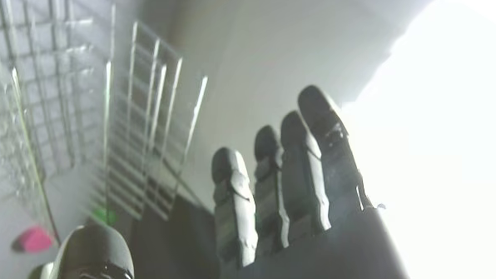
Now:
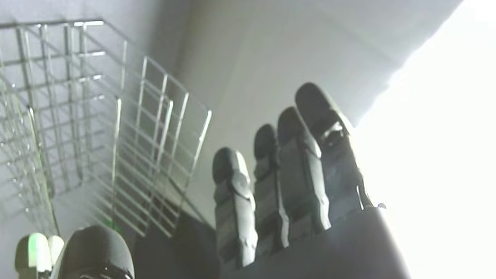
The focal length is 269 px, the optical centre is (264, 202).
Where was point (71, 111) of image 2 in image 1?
[59, 85]
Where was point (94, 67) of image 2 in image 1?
[82, 35]
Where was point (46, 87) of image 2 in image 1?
[31, 56]
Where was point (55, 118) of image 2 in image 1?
[42, 93]
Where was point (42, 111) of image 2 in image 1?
[29, 84]
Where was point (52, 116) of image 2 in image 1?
[40, 90]
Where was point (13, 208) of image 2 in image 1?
[4, 191]
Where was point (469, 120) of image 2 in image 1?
[472, 88]
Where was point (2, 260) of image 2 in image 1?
out of view
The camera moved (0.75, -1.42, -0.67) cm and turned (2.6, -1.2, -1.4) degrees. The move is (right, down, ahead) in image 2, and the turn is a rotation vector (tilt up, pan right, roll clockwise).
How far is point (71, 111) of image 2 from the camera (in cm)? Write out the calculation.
Same point in image 1: (59, 85)
Lens distortion: small
With the camera's turn undone = (59, 85) rotated by (-2.6, 1.2, 1.4) degrees = (74, 96)
Disparity in y = 96 - 111 = -15 px
Pixels from centre = 96 - 202 = -106 px
Depth = (focal length · move down - pixels from centre · move ahead) / disparity = (269 · (-1.42) - (-106) · (-0.67)) / (-15) = (-381.98 - 71.02) / (-15) = -453 / (-15) = 30.2 cm
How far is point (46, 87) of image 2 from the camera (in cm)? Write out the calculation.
Same point in image 1: (31, 56)
Lens distortion: too large to triangulate
Estimated depth ≈ 25.3 cm
